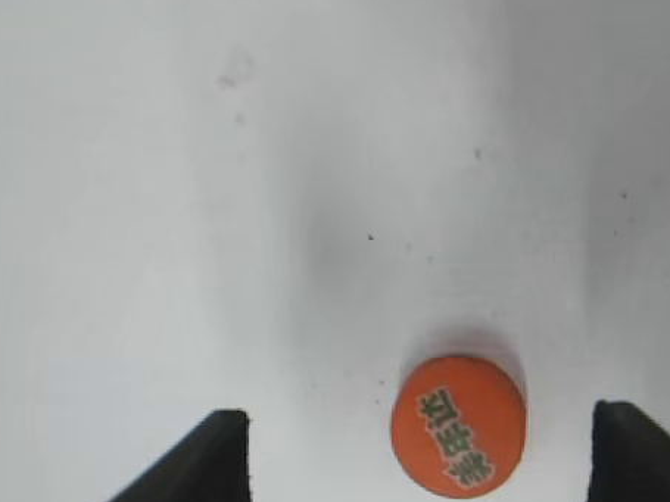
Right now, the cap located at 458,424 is sixteen millimetres from the gripper tips.
